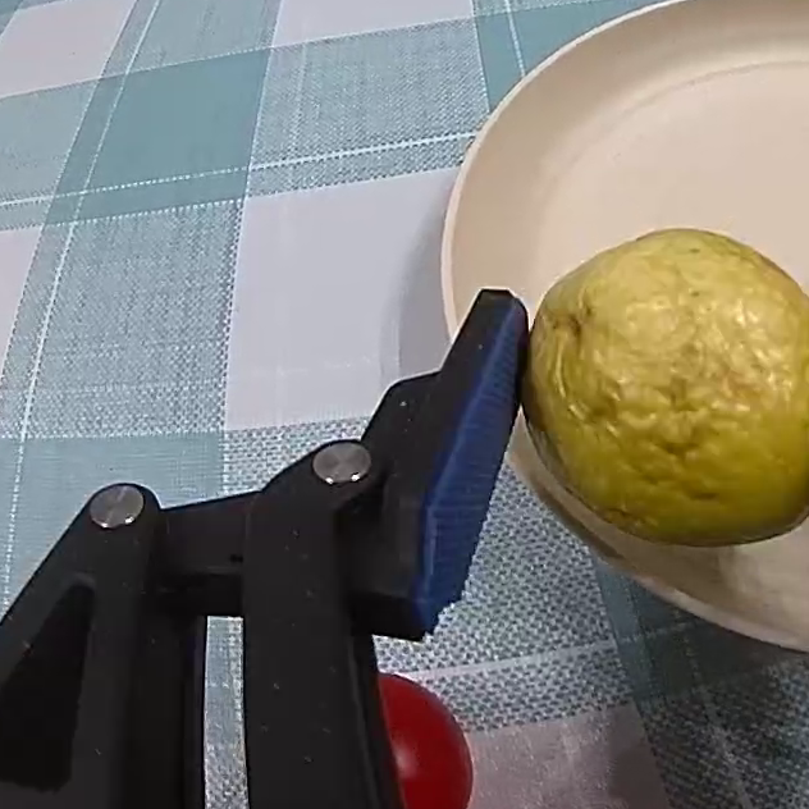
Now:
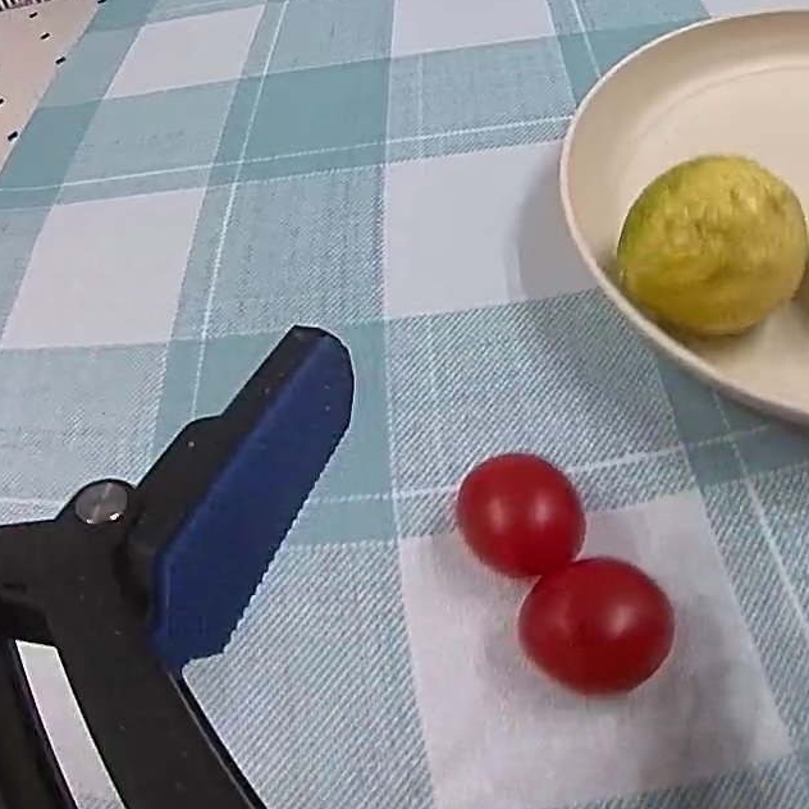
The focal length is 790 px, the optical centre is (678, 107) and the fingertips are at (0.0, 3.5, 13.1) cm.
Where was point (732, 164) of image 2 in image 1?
[702, 251]
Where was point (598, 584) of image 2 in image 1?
out of view
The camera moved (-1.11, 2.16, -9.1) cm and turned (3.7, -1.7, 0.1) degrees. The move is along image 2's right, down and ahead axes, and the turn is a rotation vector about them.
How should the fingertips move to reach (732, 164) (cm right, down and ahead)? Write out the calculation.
In image 1: (702, 251)
Lens distortion: small
Corrected for the turn = (702, 251) rotated by (-3.7, 1.7, -0.1) degrees = (726, 305)
Disparity in y = 305 − 164 = 141 px
Pixels from centre = 305 − 107 = 198 px
Depth = (focal length × move down − pixels from centre × move ahead) ÷ disparity = (790 × 2.16 − 198 × (-9.1)) ÷ 141 = (1706.4 − (-1801.8)) ÷ 141 = 3508.2 ÷ 141 = 24.9 cm
Right of the camera = (x − centre x) × depth ÷ focal length = (732 − 678) × 24.9 ÷ 790 = 1.7 cm
Down from the camera = (y − centre y) × depth ÷ focal length = (164 − 107) × 24.9 ÷ 790 = 1.8 cm
From the fingertips = (right, down, depth) − fingertips = (1.7, 1.8, 24.9) − (0.0, 3.5, 13.1) = (1.7, -1.7, 11.8) cm
Between the fingers? no
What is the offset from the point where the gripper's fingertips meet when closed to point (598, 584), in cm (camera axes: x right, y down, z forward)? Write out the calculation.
In image 1: out of view, so can't triangulate
Depth by eye ≈ 16.2 cm
Right of the camera ≈ -1.9 cm
Down from the camera ≈ 11.3 cm
From the fingertips = (right, down, depth) − fingertips = (-1.9, 11.3, 16.2) − (0.0, 3.5, 13.1) = (-1.9, 7.8, 3.1) cm
Between the fingers? no
